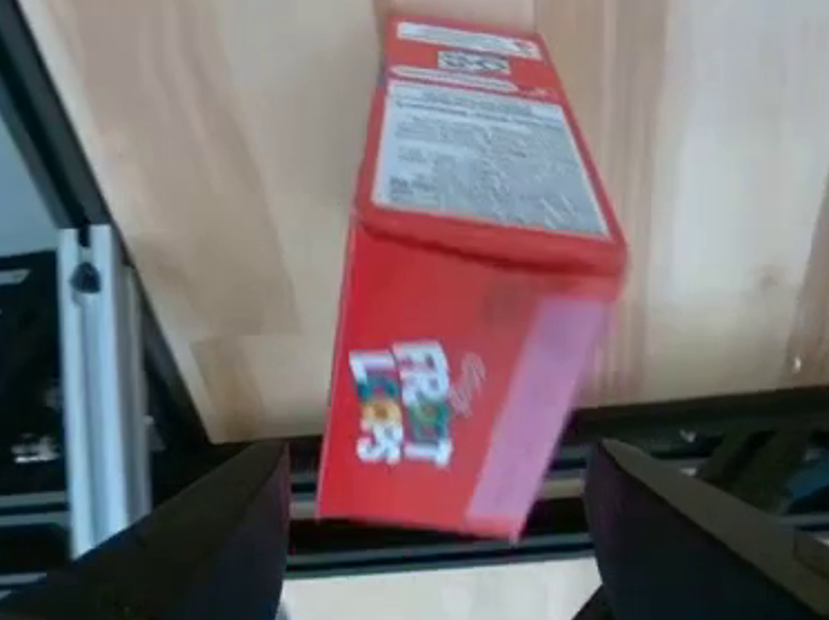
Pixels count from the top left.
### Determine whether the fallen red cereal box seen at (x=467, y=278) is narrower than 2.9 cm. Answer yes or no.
no

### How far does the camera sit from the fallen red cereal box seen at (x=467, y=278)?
113 mm

